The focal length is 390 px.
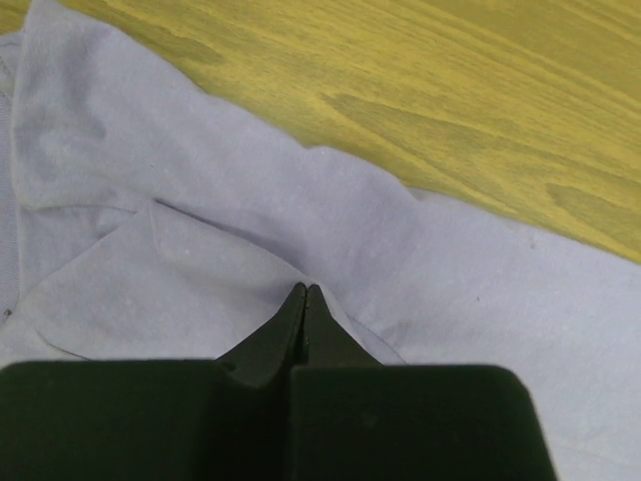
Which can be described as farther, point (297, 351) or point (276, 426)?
point (297, 351)

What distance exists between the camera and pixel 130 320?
18.7 centimetres

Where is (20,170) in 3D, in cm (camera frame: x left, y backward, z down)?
(12.9, -16.6, -3.2)

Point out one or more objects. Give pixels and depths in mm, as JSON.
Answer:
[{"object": "lavender cloth", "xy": [451, 272], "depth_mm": 194}]

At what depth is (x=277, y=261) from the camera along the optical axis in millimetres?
182

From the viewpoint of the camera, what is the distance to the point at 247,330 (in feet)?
0.629

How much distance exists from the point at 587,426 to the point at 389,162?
185mm

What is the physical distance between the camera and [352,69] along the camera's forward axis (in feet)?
0.609

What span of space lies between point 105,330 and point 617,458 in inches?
11.26

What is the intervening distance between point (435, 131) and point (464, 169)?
0.079ft

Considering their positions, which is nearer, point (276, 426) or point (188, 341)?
point (276, 426)

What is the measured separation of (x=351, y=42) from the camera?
184 mm

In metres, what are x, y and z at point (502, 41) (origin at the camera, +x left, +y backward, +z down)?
(-0.086, -0.187, -0.098)

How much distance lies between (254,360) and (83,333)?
0.485 ft

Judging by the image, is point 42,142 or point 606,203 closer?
point 42,142

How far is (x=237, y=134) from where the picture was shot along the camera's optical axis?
6.88 inches

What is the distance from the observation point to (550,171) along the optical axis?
0.646ft

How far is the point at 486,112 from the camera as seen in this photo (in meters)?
0.191
